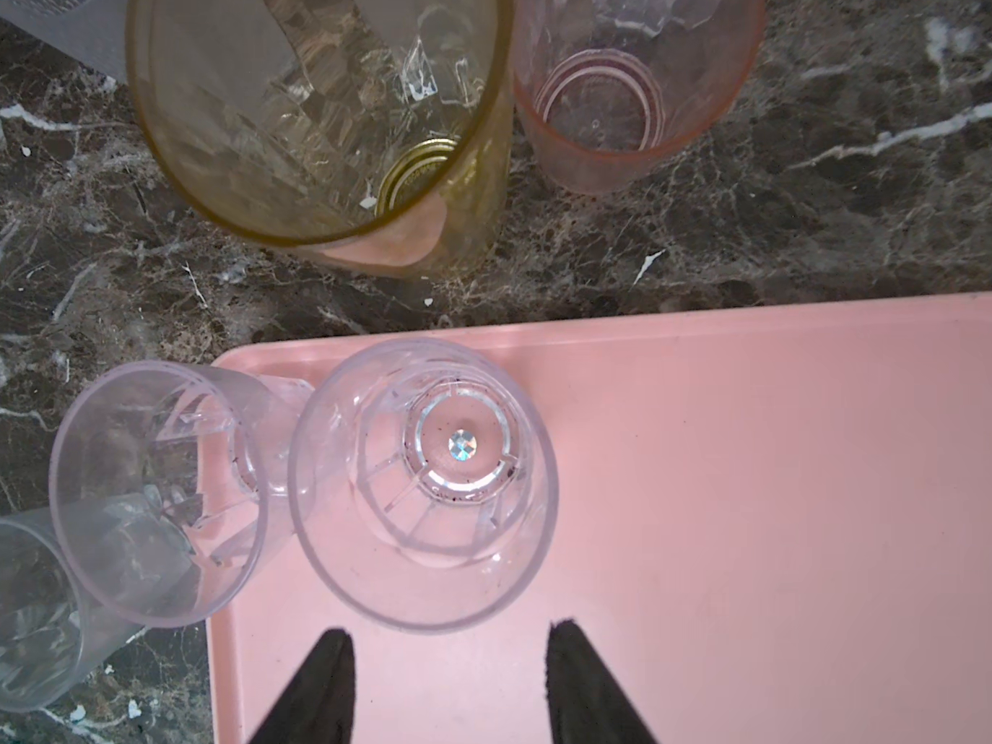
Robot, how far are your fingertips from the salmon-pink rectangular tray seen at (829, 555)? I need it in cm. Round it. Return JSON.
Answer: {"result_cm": 20}
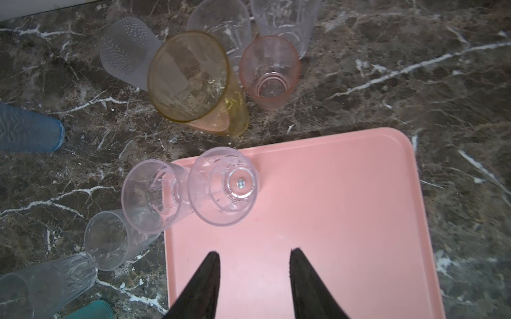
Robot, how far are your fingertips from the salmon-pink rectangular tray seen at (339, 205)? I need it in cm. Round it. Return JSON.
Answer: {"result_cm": 21}
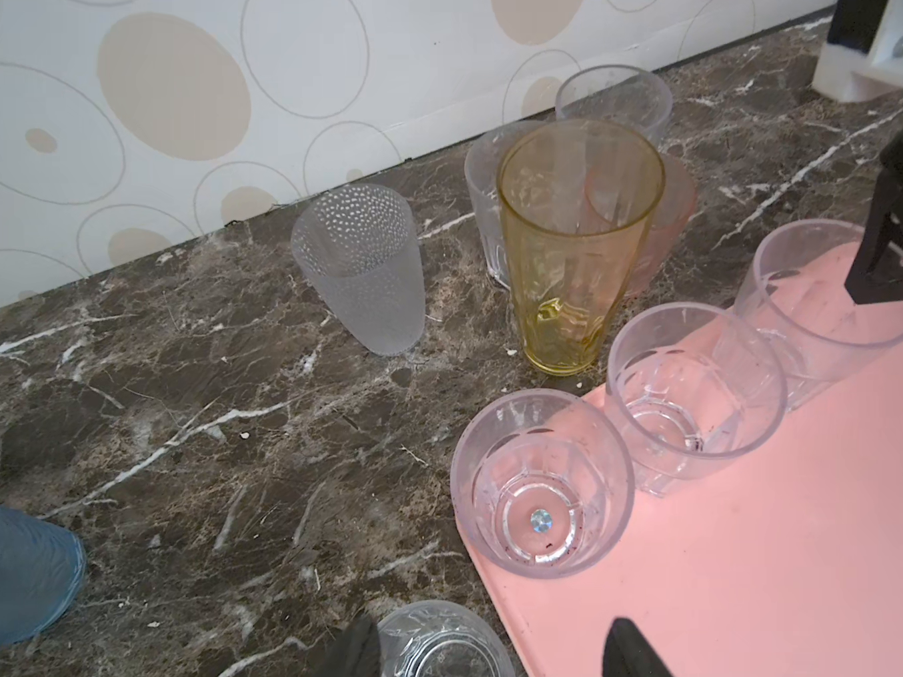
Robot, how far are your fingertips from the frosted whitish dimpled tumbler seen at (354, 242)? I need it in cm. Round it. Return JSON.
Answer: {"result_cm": 27}
